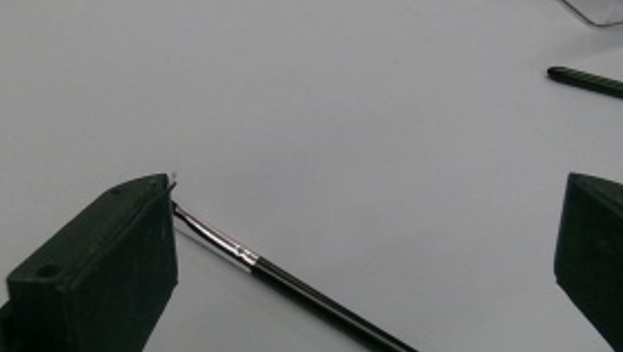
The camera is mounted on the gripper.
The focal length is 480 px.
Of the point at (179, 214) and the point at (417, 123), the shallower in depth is the point at (179, 214).
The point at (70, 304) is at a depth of 0.06 m.
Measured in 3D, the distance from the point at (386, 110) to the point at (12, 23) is 0.22 m.
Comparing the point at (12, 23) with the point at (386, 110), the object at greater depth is the point at (12, 23).
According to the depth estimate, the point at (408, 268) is 0.19 m from the camera.
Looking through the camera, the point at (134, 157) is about 0.22 m away.
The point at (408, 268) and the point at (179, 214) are 0.09 m apart.
